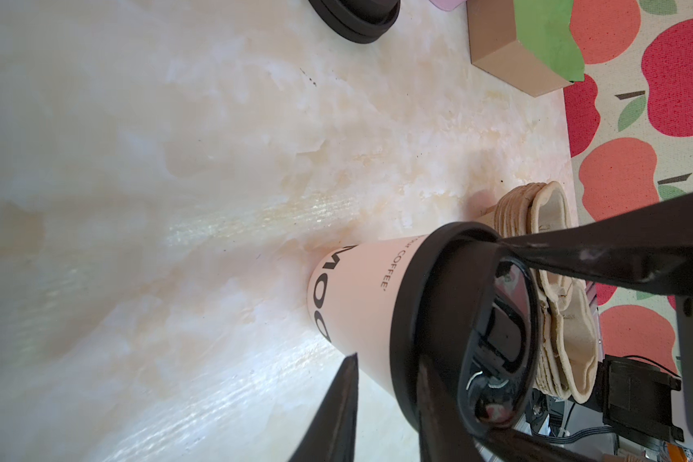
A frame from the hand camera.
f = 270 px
**Question:** For someone facing the lens head-on, which arm, right or left, would have to reach across their body to touch the brown box at pixel [504, 43]?
**Answer:** right

**Question:** Could the gripper sweep through the whole right half of the photo and hit the part of the brown box at pixel [504, 43]?
**Answer:** yes

